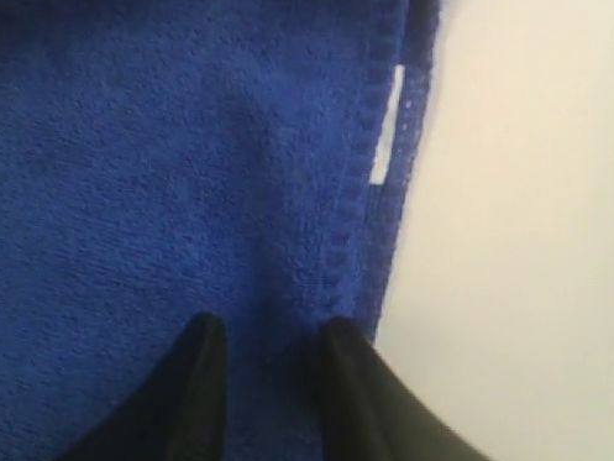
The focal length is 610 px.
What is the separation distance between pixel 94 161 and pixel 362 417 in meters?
0.09

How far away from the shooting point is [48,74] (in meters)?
0.14

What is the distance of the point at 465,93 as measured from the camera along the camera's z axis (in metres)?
0.13

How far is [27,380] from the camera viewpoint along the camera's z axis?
133 millimetres

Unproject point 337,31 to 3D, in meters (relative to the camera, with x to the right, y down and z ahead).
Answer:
(0.007, -0.044, 0.133)

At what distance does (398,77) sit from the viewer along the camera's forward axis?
132 millimetres

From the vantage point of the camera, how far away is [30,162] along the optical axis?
0.444 feet

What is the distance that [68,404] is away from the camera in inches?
5.19

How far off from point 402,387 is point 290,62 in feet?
0.24

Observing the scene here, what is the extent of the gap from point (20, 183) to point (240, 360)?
0.06 meters

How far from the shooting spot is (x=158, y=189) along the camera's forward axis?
133 mm

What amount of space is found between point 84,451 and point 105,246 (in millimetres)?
68

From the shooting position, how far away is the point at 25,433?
13.2cm

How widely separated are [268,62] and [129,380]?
76 mm

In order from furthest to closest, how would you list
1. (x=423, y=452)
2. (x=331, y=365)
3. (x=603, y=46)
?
(x=603, y=46)
(x=331, y=365)
(x=423, y=452)

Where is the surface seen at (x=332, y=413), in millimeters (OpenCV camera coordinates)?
(4, 29, 99)

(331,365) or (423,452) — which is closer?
(423,452)

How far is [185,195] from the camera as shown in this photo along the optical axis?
0.437 ft

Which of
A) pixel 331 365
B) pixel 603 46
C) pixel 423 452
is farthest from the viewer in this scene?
pixel 603 46

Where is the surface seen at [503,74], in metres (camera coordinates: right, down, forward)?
(0.040, -0.032, 0.126)

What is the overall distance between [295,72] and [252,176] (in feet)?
0.08

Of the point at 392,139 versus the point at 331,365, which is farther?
the point at 392,139

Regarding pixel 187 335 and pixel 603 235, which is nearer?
pixel 187 335
